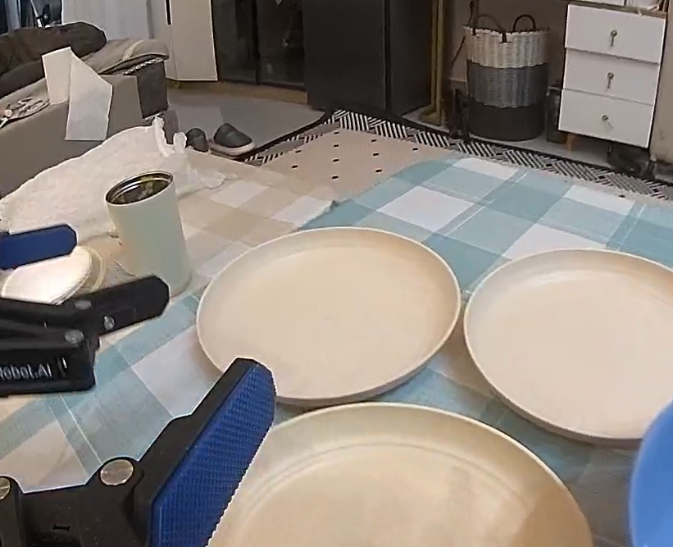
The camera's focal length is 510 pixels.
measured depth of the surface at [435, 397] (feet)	1.1
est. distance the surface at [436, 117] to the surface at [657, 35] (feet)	3.9
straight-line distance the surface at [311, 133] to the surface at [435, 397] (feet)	7.1
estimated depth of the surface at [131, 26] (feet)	11.4
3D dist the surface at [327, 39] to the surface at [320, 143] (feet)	2.1
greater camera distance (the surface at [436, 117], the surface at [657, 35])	surface at [436, 117]
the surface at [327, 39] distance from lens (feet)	8.0
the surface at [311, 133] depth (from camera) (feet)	7.8
